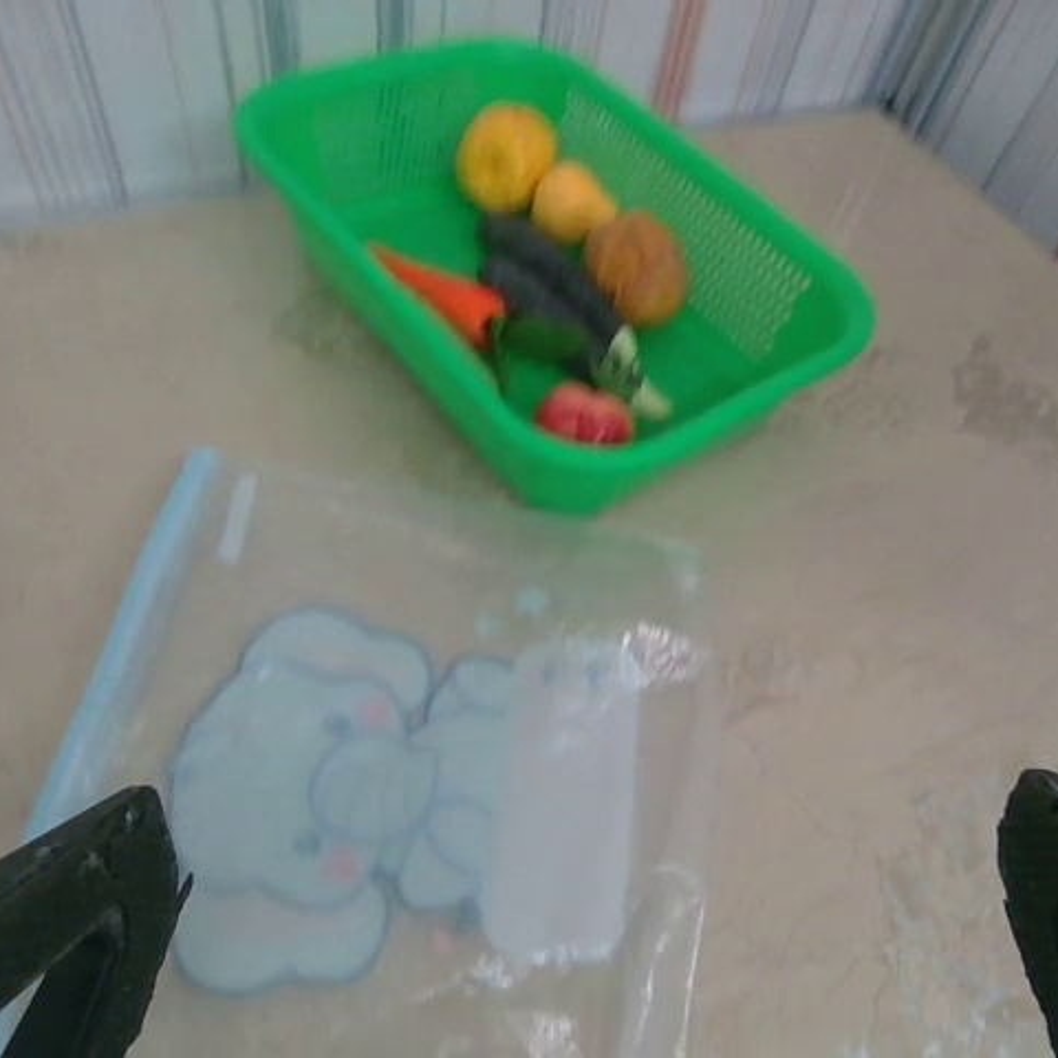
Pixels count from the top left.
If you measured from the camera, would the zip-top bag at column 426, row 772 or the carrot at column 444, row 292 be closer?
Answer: the zip-top bag
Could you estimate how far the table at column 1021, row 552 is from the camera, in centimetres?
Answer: around 54.0 cm
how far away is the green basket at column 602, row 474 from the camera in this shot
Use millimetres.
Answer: around 404 mm
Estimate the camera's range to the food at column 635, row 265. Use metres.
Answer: around 0.564 m
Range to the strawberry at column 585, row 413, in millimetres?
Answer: around 477 mm
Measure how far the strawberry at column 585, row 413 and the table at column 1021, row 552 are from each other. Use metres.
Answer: around 0.295 m
